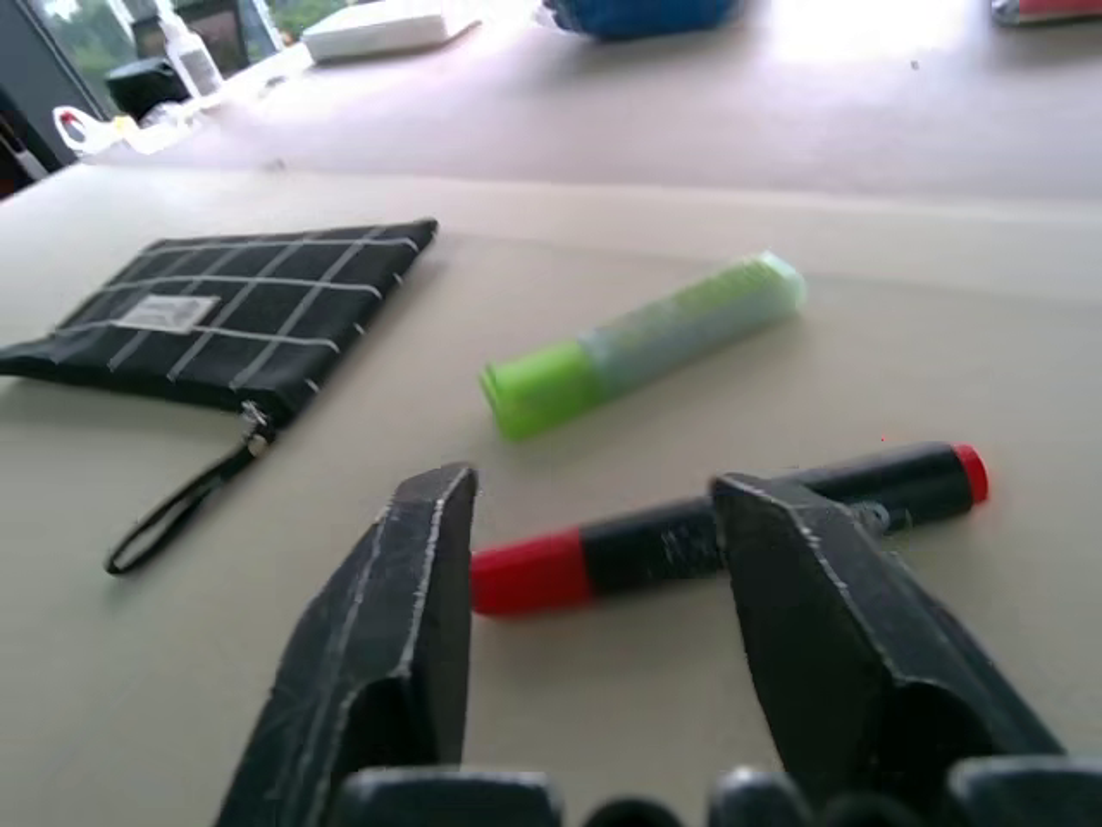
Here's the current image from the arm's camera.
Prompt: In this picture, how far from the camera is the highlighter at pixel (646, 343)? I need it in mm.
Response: around 210 mm

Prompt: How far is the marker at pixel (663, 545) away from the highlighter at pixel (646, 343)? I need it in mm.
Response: around 71 mm

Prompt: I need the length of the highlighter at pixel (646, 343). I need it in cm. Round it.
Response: around 11 cm

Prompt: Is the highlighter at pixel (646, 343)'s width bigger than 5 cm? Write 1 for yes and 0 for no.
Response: 0

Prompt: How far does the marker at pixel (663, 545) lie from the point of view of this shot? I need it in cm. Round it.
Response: around 16 cm

